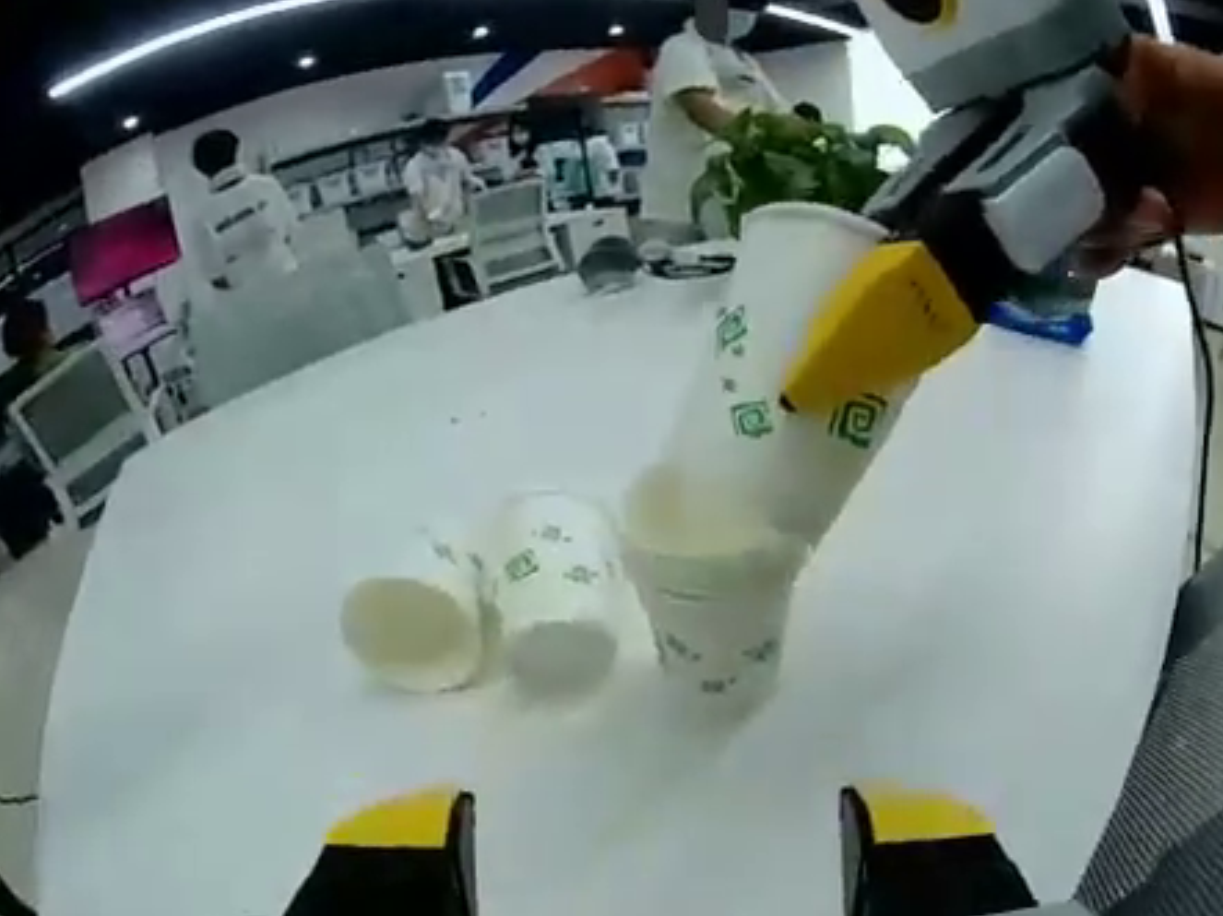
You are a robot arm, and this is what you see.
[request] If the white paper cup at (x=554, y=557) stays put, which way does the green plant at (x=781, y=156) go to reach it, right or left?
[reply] left
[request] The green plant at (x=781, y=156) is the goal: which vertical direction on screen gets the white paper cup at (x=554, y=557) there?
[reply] up
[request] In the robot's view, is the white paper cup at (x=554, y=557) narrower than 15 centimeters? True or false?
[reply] True
